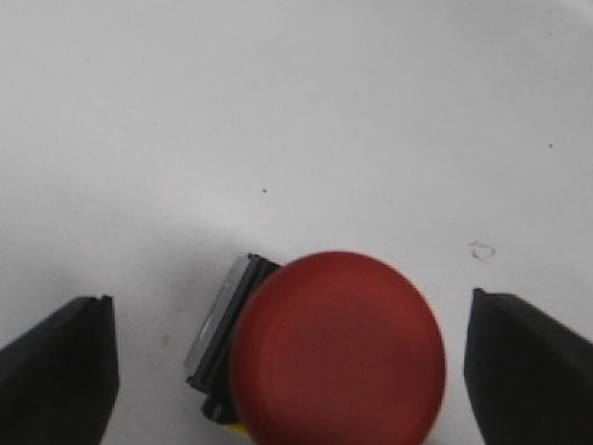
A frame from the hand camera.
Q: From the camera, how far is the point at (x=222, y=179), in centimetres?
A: 17.9 cm
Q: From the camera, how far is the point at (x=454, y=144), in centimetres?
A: 20.3 cm
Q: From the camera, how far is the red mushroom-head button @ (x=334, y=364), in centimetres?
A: 10.3 cm
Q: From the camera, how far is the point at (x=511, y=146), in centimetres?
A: 20.9 cm
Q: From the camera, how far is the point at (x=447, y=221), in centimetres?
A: 19.8 cm
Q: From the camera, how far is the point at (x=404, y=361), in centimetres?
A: 10.6 cm
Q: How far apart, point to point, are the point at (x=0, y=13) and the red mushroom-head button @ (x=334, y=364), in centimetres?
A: 14.0 cm
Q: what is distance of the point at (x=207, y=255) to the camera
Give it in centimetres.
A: 17.5 cm
